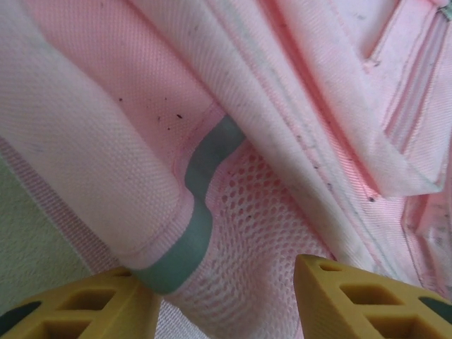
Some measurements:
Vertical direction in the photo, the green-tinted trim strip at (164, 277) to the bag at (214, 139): up.
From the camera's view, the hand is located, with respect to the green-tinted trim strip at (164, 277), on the right.
